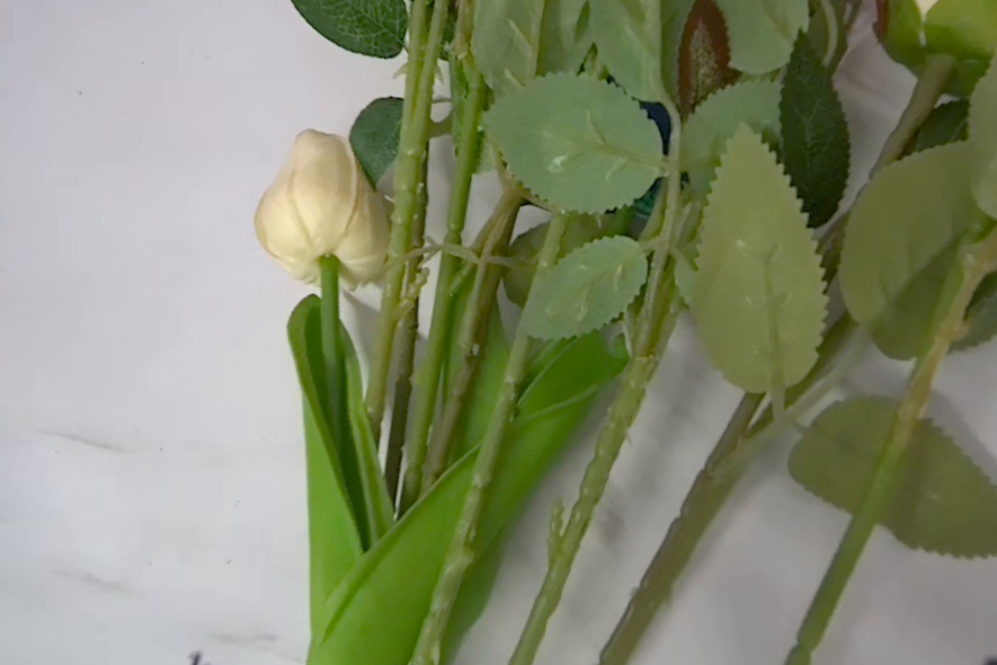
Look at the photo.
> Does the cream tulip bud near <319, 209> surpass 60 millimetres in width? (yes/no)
no
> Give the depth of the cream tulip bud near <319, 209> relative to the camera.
20.7 centimetres
